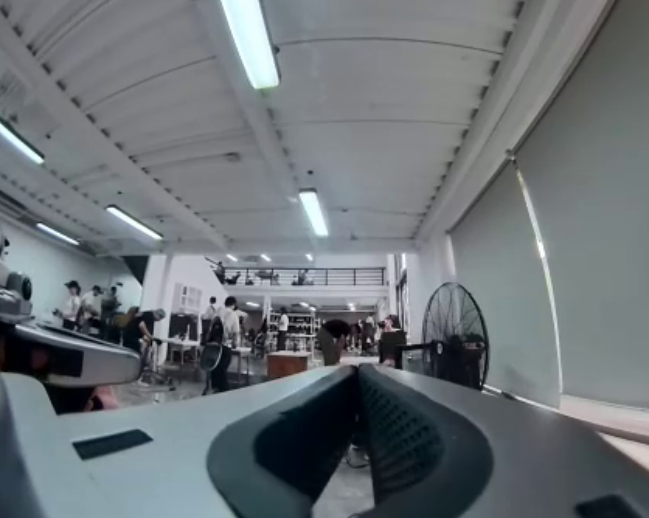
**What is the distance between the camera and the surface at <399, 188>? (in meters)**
3.148m, roughly.

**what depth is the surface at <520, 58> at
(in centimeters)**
The depth is 102.4cm.

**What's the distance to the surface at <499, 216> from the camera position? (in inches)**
About 82.6in.

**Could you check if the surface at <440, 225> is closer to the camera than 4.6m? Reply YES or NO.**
YES

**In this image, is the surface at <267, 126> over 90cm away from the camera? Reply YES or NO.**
YES

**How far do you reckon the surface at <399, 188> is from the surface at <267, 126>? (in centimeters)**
I get 196.0cm.

